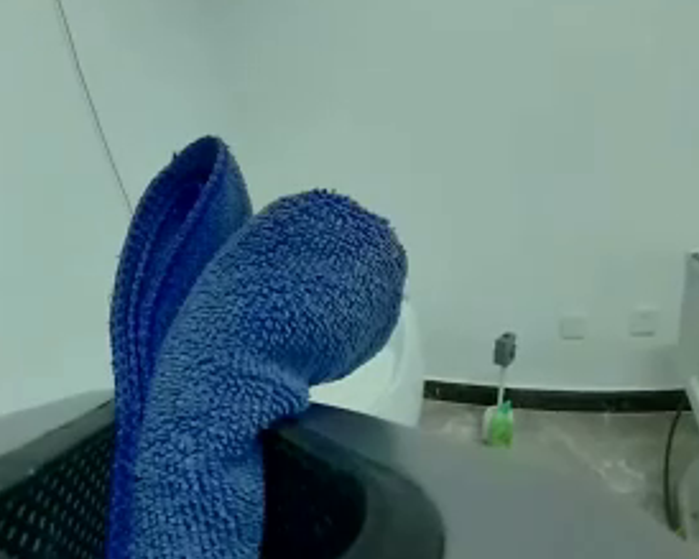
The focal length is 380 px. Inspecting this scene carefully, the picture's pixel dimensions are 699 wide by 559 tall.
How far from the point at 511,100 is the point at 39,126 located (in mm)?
1502

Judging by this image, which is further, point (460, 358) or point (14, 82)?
point (460, 358)

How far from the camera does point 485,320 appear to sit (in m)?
1.60

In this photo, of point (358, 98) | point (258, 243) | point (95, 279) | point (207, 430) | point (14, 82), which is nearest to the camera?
point (207, 430)

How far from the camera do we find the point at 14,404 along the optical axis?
2.532 feet

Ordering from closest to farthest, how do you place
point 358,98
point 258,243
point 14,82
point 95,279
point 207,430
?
point 207,430, point 258,243, point 14,82, point 95,279, point 358,98

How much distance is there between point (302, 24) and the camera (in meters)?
1.36

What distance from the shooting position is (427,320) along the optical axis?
1.69 metres

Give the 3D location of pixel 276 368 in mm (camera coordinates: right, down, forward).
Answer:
(-15, 20, 88)

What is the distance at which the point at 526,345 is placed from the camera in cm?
158.4

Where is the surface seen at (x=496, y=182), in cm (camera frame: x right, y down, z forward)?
(52.5, -31.9, 139.8)

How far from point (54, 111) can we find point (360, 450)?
1208 millimetres

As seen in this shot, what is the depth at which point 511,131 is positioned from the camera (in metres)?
1.31

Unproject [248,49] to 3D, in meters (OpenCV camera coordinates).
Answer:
(-0.378, -0.997, 1.464)

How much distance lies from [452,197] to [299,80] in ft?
2.48

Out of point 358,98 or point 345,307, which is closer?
point 345,307

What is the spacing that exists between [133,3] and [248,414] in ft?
5.21

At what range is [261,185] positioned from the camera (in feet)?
5.63

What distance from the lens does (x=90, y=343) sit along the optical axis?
1.00m

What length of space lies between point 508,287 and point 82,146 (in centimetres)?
156.1

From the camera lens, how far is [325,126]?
4.971 ft

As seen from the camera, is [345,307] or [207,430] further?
[345,307]

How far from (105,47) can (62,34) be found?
0.556 feet
